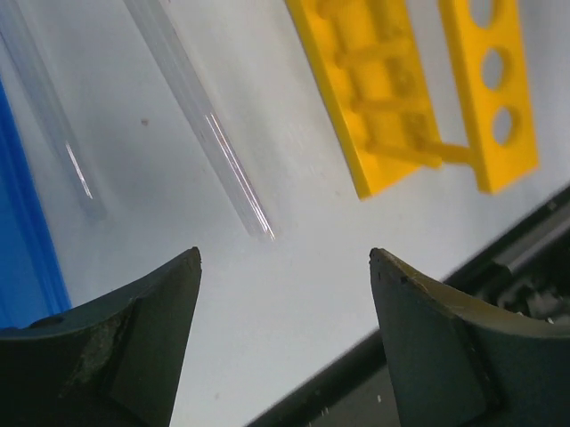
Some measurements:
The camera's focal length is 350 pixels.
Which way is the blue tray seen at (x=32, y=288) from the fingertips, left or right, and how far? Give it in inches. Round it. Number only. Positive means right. -6
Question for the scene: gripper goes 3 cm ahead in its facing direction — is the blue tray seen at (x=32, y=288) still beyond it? No
